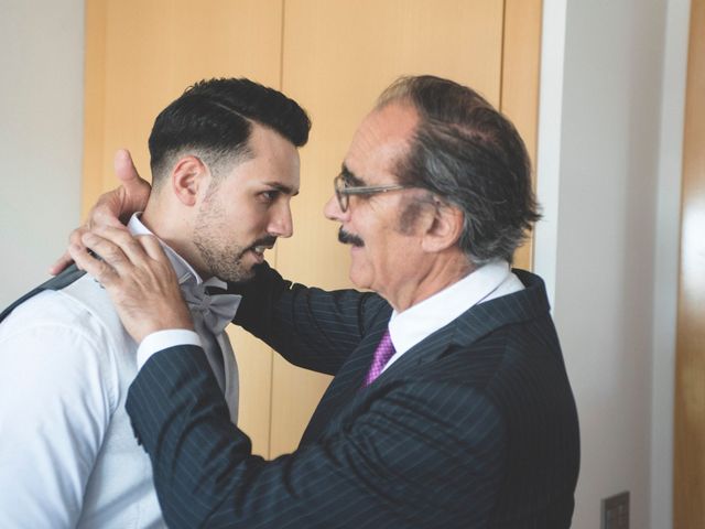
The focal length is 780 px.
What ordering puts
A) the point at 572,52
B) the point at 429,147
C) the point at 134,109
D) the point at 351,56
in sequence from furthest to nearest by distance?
the point at 134,109, the point at 351,56, the point at 572,52, the point at 429,147

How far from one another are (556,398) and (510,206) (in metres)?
0.29

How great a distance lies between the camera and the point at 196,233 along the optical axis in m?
1.30

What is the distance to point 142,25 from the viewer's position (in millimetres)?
2578

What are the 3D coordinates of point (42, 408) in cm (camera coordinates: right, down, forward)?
(-39, 18, 99)

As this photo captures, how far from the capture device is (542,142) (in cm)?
168

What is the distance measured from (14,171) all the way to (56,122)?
0.78ft

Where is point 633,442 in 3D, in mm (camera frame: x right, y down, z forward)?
(705, 446, 1954)

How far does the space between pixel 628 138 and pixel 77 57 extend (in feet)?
6.16

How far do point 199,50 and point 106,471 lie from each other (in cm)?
163

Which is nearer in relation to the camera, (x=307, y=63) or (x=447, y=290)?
(x=447, y=290)

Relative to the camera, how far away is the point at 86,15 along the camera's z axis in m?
2.72

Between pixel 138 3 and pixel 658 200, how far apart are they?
1.76 meters

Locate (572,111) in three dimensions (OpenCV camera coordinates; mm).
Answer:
(472, -327, 1674)

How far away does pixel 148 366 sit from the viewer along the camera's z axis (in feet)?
3.38

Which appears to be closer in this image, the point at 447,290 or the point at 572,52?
the point at 447,290

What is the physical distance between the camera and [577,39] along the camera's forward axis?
5.49 ft

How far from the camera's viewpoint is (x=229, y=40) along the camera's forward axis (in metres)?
2.33

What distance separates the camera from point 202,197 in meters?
1.30

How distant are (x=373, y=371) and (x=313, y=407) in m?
0.89

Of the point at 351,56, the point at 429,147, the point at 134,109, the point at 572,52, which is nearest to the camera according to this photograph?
the point at 429,147

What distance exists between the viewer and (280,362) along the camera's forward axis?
7.26ft

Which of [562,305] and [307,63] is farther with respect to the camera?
[307,63]
